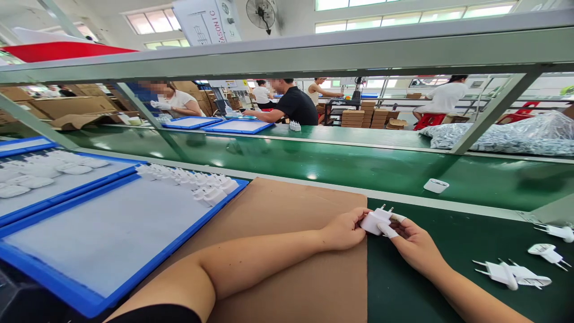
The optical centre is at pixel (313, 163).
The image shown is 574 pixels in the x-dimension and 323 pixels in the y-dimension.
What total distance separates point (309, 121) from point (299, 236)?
3.453 ft

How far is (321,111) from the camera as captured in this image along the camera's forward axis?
9.649 feet

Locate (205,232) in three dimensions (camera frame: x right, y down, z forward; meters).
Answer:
(-0.257, 0.220, 0.335)

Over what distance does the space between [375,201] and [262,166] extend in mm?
1810

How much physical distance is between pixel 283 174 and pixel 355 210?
1.682 m

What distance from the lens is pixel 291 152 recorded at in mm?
1577

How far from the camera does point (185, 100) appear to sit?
141.1 cm

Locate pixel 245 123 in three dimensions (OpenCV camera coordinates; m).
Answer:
(-0.573, -0.449, 1.189)

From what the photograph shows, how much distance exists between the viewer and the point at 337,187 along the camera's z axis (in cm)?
46.0

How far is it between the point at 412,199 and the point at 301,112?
0.987m

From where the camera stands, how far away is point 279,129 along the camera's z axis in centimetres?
109.9

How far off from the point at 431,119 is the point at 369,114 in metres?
1.287

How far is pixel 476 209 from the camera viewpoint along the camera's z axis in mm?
381

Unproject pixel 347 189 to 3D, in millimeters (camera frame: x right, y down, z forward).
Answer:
(109, 109, 451)

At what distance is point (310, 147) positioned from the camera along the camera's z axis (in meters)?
1.431

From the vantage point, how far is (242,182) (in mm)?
455

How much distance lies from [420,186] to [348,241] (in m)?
0.474

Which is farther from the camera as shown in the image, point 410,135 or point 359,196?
point 410,135

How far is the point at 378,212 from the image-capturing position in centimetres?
30.9
